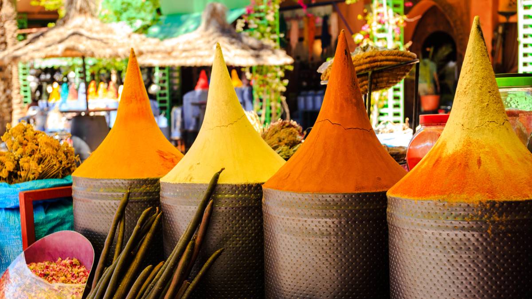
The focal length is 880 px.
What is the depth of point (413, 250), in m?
2.165
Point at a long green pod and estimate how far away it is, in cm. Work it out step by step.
Position in the image: (110, 237)
Edge pixels: (93, 286), (129, 187)
Apparent span = sqrt((129 - 93)^2 + (286 - 187)^2) = 105 px
True span ≈ 33.8 cm
Depth = focal length * true span / apparent span = 880 * 33.8 / 105 = 283.3 cm
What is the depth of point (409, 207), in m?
2.165
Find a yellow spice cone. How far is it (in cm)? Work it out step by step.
Position in the image: (225, 140)
Edge pixels: (219, 45), (228, 182)
Apparent span = sqrt((228 - 219)^2 + (182 - 45)^2) = 137 px
True span ≈ 42.7 cm
Depth = focal length * true span / apparent span = 880 * 42.7 / 137 = 274.3 cm
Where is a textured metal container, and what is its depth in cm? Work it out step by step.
Position in the image: (325, 245)
Edge pixels: (265, 237), (387, 253)
Apparent span = sqrt((387 - 265)^2 + (253 - 237)^2) = 123 px
True span ≈ 32.9 cm
Depth = focal length * true span / apparent span = 880 * 32.9 / 123 = 235.4 cm
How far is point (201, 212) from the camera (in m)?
2.564
